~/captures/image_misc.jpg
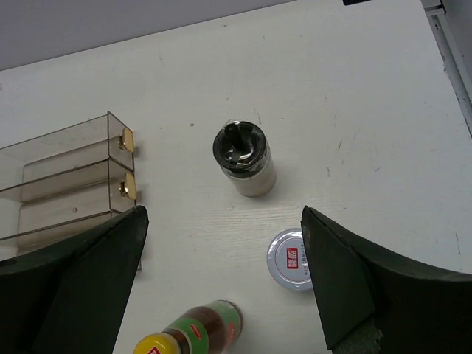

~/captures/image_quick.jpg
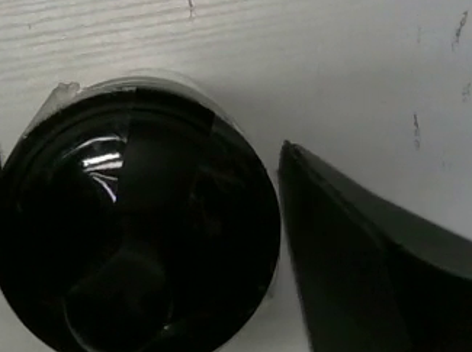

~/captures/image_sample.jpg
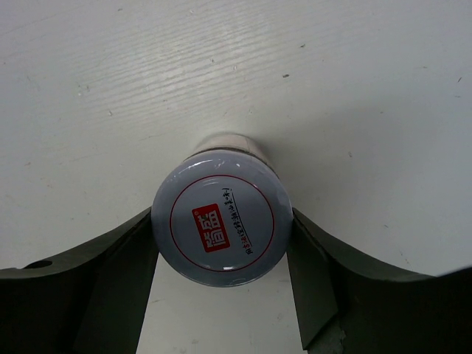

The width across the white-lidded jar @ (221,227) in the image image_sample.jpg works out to six centimetres.
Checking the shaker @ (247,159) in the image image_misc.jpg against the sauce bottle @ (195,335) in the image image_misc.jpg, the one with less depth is the sauce bottle.
